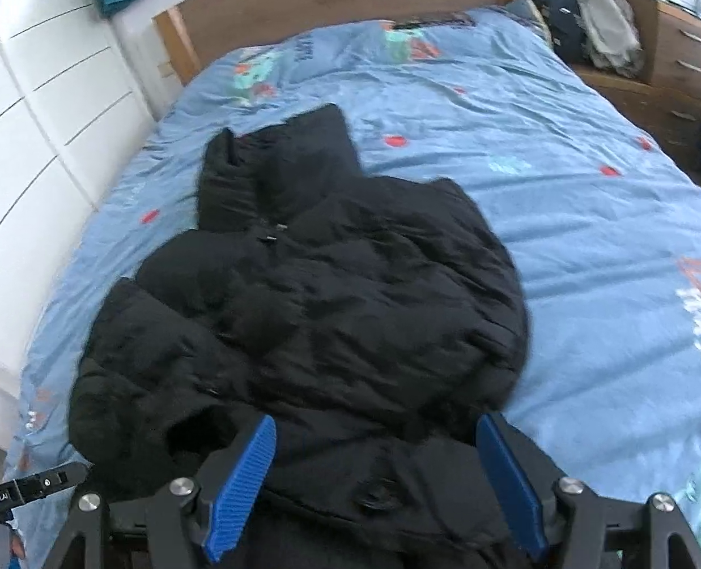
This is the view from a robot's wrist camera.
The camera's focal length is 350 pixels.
<question>Not the pixel distance, the real one: how far is the blue cartoon-print sheet near (608,237) from the point at (526,474)?</question>
<answer>16.8 inches</answer>
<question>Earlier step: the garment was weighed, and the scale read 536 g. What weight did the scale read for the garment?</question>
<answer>The scale read 536 g.</answer>
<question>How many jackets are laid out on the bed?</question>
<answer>Just one</answer>
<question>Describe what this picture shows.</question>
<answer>A black padded jacket lies on a bed with a blue patterned sheet, with blue-padded gripper fingers in front of it and wooden drawers in the background.</answer>
<question>What is the depth value of the point at (559,246)?</question>
<answer>14.6 inches</answer>
<question>What's the z-distance of the point at (355,456) from the camera?</question>
<answer>8.7 inches</answer>
<question>What depth would a depth sensor at the camera report for the blue cartoon-print sheet near (608,237)?</question>
<answer>14.2 inches</answer>
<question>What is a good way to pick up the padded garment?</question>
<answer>Pinch a fold of fabric and lift slowly</answer>
